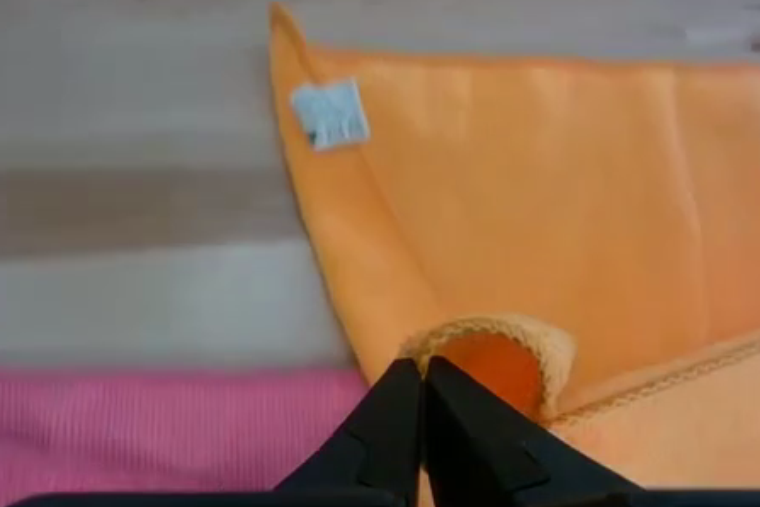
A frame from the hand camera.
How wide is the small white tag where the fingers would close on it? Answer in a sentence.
It's about 2.3 centimeters across.
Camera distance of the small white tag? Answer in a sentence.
The small white tag sits about 20.1 centimeters away.
